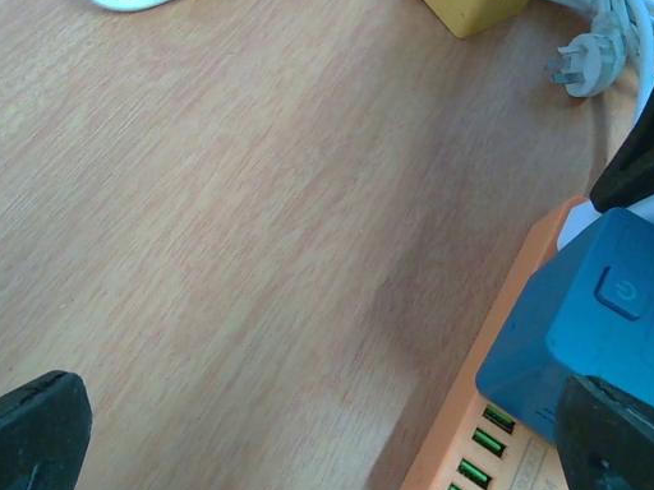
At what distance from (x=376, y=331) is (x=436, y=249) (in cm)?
5.2

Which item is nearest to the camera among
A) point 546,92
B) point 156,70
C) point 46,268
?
point 46,268

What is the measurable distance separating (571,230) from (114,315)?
197 millimetres

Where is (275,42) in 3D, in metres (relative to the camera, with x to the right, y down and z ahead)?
(-0.030, -0.118, 0.286)

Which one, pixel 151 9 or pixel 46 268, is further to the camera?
pixel 151 9

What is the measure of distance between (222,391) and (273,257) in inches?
2.50

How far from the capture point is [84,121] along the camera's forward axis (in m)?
0.25

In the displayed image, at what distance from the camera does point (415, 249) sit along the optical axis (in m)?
0.24

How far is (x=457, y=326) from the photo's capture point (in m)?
0.23

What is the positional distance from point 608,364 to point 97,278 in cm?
19.7

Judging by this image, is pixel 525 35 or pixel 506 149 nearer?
pixel 506 149

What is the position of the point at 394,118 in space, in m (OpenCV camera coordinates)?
(0.037, -0.070, 0.275)

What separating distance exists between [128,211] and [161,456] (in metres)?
0.11

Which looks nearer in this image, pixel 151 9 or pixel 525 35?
pixel 151 9

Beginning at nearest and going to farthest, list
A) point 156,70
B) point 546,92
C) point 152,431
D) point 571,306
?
point 571,306 < point 152,431 < point 156,70 < point 546,92

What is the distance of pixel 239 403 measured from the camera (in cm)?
20.7

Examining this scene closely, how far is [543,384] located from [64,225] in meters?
0.21

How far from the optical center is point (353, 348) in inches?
8.73

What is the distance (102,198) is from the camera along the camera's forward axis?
0.23m

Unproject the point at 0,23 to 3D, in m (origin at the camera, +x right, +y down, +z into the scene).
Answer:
(-0.182, -0.124, 0.269)

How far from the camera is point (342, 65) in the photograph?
286mm

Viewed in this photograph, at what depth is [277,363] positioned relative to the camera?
215mm

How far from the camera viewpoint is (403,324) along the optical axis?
0.750 feet
